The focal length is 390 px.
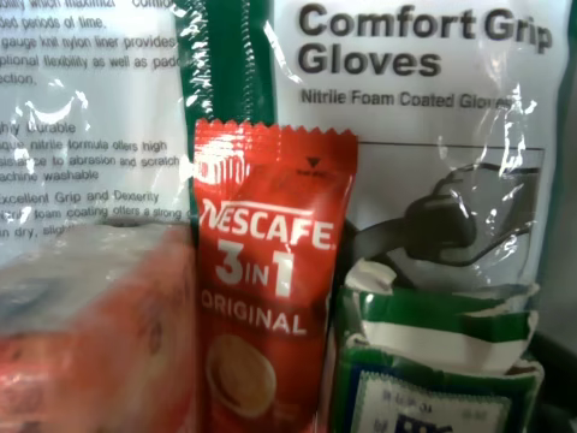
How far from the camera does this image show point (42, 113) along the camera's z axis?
89 millimetres

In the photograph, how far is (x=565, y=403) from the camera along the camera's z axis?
0.225ft

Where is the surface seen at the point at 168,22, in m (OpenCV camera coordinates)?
(-0.024, -0.039, 0.079)

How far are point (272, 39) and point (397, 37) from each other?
0.95 inches

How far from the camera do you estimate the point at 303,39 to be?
75mm

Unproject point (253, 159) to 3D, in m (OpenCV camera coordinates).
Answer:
(-0.007, -0.011, 0.078)

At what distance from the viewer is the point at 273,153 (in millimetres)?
78

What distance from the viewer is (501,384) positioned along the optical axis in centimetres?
5.9

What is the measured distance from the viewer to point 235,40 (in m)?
0.078

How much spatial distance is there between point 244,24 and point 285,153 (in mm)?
26

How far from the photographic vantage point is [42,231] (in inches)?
3.74

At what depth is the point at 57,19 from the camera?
0.082m

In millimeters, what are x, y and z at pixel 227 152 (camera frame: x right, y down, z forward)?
(-12, -13, 79)

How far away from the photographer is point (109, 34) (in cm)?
8.1

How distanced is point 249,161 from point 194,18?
0.099ft

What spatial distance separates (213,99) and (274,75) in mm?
14
